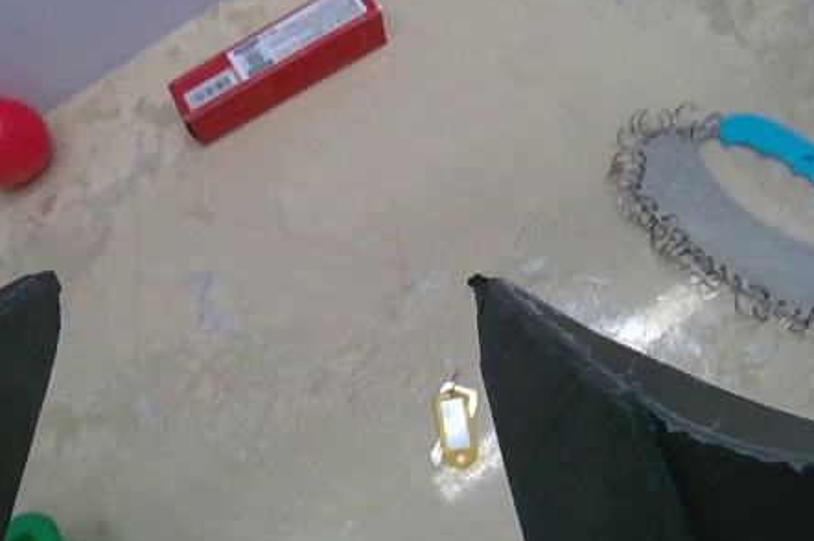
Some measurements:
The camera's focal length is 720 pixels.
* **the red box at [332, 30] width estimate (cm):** 6
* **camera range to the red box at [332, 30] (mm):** 596
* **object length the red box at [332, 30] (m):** 0.18
